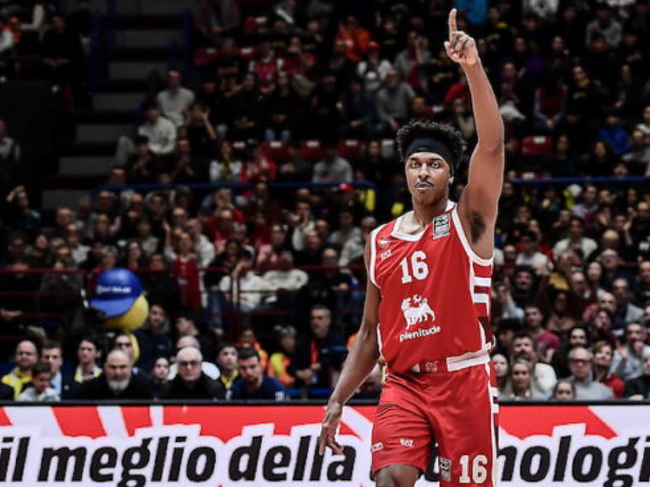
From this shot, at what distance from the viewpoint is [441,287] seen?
8644 mm

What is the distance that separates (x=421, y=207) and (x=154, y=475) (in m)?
9.63

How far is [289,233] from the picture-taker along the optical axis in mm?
23559

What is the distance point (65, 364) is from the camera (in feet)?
69.1

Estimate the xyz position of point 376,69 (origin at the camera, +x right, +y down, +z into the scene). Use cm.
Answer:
(61, -204, 2576)

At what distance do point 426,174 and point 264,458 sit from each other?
949 cm

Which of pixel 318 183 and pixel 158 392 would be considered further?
pixel 318 183

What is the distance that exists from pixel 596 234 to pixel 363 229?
2501 mm

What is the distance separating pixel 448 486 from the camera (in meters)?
8.62

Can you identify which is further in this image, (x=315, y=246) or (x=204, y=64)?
(x=204, y=64)

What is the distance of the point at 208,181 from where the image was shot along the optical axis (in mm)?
25593

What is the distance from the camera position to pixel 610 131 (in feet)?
79.6

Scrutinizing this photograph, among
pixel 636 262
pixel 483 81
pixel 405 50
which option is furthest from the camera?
pixel 405 50

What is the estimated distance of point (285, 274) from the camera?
74.1 ft

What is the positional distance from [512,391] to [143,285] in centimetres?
559

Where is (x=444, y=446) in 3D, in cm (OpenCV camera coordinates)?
(47, 79, 858)

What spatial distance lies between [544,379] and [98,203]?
754 centimetres

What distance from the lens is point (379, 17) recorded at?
26682 mm

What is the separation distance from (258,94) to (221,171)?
1.35 m

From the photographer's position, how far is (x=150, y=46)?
1159 inches

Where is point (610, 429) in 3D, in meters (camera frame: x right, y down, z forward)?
(2.25, 1.47, 17.25)

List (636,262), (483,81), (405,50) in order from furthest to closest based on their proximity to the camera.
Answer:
(405,50), (636,262), (483,81)

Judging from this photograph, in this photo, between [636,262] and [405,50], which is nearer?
[636,262]
